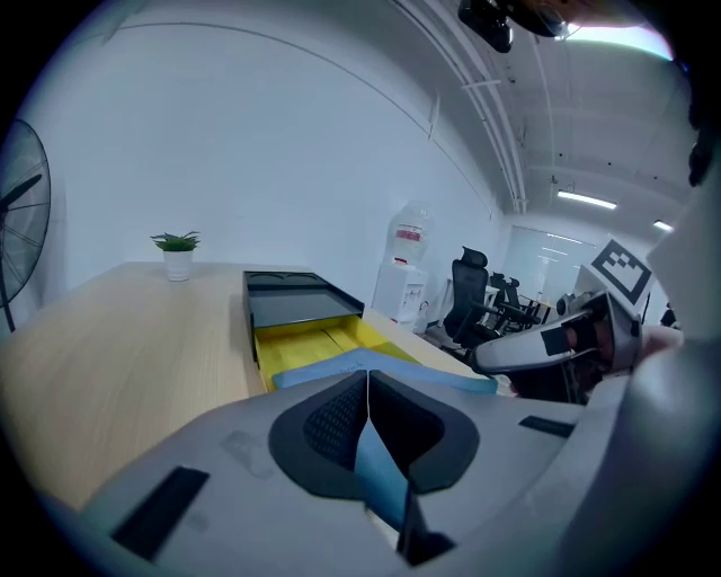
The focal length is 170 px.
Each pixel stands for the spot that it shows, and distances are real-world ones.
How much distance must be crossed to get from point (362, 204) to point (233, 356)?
1.111 m

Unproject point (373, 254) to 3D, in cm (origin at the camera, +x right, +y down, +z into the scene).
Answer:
(7.5, -26.0, 127.2)

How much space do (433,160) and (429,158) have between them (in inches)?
2.50

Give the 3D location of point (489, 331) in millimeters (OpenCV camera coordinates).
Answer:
(1020, 354, 1174)

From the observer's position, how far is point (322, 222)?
3.146 ft

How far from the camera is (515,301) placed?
7.912 feet

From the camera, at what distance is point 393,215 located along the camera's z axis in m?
1.277

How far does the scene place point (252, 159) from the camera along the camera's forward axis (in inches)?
24.33

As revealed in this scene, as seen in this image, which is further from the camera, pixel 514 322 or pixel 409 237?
pixel 514 322

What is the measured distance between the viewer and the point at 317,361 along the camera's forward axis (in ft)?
0.810

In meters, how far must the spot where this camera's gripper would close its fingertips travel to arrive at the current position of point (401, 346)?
0.257

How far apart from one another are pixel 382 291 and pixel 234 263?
101.1cm

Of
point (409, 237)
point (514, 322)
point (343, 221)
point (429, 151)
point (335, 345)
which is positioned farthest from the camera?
point (514, 322)

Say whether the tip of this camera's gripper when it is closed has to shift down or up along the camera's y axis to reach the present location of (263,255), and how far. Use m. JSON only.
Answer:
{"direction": "up", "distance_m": 0.229}

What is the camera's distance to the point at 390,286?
4.173 feet

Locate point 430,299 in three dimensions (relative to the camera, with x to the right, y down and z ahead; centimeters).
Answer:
(84.5, 13.7, 204.9)

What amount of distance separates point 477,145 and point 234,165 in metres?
2.994

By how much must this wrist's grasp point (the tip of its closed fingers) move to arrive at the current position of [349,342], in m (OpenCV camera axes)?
(-0.034, 0.050, 0.207)

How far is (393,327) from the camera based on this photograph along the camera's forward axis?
43.3cm

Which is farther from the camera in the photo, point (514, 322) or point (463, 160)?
point (514, 322)

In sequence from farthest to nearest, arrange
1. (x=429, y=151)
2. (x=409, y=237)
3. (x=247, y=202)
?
(x=429, y=151) → (x=409, y=237) → (x=247, y=202)

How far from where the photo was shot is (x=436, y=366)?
11.56 inches

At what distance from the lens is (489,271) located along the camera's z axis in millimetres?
3517

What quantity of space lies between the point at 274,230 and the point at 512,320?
3828 mm

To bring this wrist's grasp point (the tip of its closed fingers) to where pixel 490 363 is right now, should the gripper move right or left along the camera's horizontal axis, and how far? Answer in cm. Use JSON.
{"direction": "right", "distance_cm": 9.8}

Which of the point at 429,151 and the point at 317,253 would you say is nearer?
the point at 317,253

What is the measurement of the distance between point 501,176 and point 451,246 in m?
2.818
